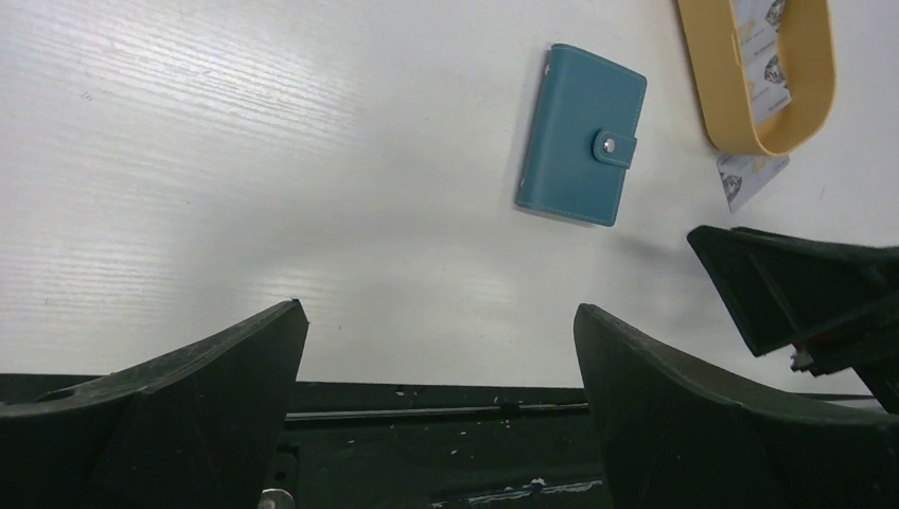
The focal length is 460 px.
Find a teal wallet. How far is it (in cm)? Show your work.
Location: (582, 147)
Edge pixels: (567, 216), (601, 57)
Apparent size = sqrt((601 - 567)^2 + (216 - 57)^2) = 163 px
Physical size ≈ 10.3 cm
Depth = focal length * physical size / apparent size = 460 * 10.3 / 163 = 29.1 cm
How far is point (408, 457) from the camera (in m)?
0.316
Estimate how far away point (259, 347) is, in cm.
11.4
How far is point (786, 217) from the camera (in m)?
0.437
